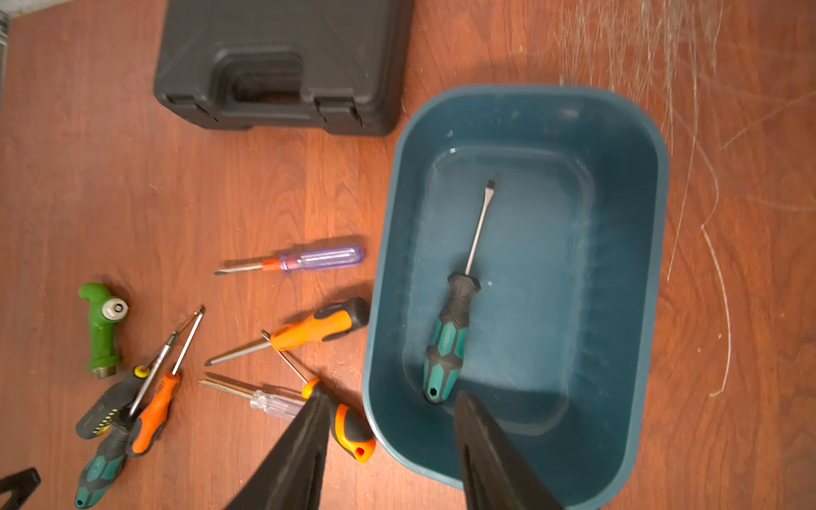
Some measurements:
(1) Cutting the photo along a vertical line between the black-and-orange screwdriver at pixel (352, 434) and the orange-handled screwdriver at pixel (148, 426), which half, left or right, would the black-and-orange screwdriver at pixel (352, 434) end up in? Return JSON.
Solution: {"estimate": "right"}
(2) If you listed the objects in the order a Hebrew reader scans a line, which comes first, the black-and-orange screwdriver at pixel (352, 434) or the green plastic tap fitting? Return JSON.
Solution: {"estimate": "the black-and-orange screwdriver"}
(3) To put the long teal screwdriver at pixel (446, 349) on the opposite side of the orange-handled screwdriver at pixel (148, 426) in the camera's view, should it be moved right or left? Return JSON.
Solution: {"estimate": "left"}
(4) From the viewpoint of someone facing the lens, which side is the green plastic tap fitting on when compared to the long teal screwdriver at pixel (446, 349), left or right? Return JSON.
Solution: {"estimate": "right"}
